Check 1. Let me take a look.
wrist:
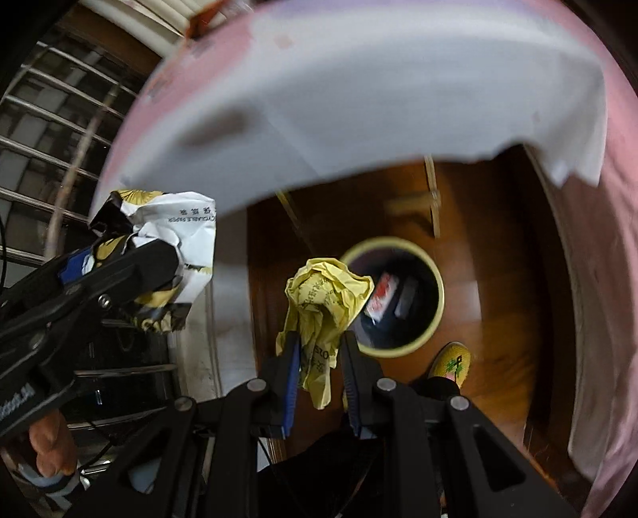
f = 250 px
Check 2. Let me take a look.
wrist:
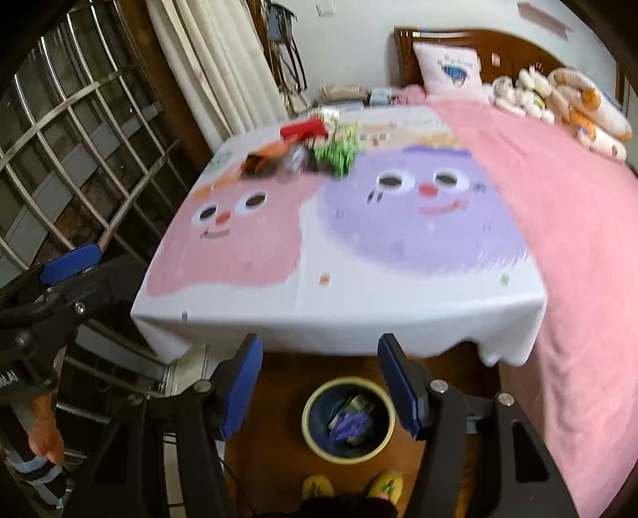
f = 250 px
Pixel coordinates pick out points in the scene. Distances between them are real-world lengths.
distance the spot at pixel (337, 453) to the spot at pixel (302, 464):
9.6 inches
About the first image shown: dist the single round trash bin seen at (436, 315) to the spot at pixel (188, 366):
24.3 inches
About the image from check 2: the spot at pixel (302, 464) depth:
26.6 inches
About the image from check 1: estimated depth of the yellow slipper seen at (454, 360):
22.8 inches
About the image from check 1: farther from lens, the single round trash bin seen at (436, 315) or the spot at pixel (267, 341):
the spot at pixel (267, 341)
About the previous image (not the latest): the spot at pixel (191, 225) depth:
4.2 inches
